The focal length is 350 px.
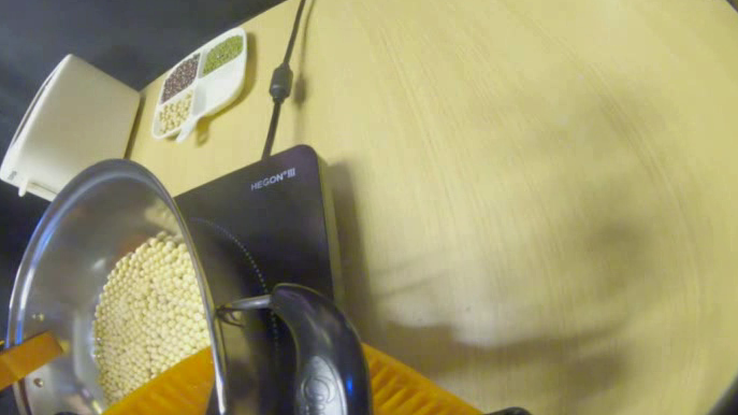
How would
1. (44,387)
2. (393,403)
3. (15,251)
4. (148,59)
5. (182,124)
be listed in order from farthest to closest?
(15,251) > (148,59) > (182,124) > (44,387) > (393,403)

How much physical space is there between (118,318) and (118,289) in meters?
0.03

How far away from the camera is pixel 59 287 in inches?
8.19

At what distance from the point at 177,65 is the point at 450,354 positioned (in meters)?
0.50

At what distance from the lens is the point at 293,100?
300mm

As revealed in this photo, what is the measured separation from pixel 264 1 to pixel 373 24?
194mm

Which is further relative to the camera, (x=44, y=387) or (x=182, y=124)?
(x=182, y=124)

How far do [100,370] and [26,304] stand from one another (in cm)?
10.1

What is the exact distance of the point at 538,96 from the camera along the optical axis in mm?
216

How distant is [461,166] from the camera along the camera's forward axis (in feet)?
0.73

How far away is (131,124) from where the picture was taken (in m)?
0.40

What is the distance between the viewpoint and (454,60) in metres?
0.25

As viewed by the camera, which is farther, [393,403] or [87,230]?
[87,230]

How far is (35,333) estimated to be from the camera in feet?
0.59

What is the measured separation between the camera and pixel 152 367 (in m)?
0.18

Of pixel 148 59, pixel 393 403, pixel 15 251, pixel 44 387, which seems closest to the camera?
pixel 393 403

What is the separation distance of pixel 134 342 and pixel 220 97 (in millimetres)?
282

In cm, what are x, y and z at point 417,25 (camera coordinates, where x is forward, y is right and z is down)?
(27.9, 5.6, -18.9)

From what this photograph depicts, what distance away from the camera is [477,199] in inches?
8.38

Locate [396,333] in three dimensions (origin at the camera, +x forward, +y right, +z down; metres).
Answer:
(0.202, 0.021, 0.088)

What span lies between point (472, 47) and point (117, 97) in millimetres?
472

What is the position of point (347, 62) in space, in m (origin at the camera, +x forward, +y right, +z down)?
(0.293, -0.014, -0.151)
